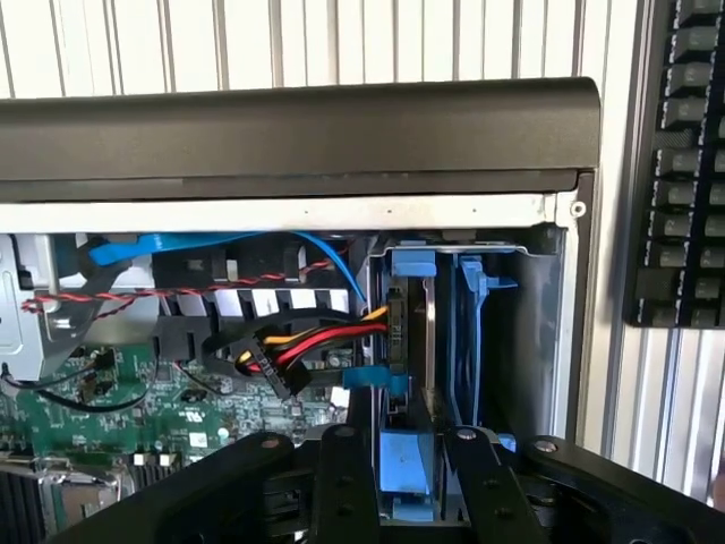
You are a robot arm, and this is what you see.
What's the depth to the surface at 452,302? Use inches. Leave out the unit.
8.1

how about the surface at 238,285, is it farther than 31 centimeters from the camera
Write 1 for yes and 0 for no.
0

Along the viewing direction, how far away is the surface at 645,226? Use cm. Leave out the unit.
28.7

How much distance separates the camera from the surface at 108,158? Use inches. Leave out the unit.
6.1

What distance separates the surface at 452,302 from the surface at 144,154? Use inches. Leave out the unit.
5.5

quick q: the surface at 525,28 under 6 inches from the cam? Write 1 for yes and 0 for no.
0

